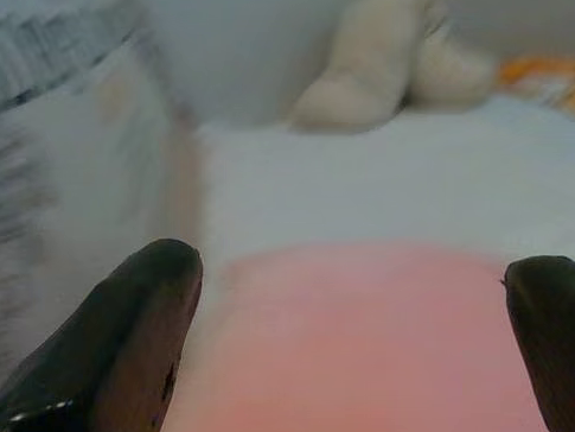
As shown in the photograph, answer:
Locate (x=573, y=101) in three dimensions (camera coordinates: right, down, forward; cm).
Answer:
(61.1, -24.5, 98.5)

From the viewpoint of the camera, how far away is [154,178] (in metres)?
0.625

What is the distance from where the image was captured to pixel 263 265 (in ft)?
1.870

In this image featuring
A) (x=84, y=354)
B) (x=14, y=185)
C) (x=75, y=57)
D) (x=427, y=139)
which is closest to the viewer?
(x=84, y=354)

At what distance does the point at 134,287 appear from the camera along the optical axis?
0.078 metres

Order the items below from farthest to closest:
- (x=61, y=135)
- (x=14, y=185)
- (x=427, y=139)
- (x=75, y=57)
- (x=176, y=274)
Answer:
1. (x=427, y=139)
2. (x=75, y=57)
3. (x=61, y=135)
4. (x=14, y=185)
5. (x=176, y=274)

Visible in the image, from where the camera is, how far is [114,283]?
0.261 ft

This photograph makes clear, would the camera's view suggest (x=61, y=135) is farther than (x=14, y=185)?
Yes

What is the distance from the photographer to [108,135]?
1.629 ft

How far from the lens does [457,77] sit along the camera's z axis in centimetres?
101.7

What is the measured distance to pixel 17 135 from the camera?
0.320 metres

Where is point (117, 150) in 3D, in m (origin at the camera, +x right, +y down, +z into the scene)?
(-0.177, -0.068, 0.510)

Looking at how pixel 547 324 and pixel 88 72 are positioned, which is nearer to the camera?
pixel 547 324

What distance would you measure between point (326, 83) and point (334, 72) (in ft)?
0.136

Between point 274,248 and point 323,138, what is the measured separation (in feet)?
1.337

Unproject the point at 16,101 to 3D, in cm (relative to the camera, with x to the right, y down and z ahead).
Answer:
(-18.5, -7.8, 33.5)

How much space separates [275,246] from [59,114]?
299 millimetres

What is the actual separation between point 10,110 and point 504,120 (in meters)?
0.900

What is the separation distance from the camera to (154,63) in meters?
0.895

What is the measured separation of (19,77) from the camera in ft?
1.152

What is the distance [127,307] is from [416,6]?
1078 millimetres

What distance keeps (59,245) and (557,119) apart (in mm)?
952

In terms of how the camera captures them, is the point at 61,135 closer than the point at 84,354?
No
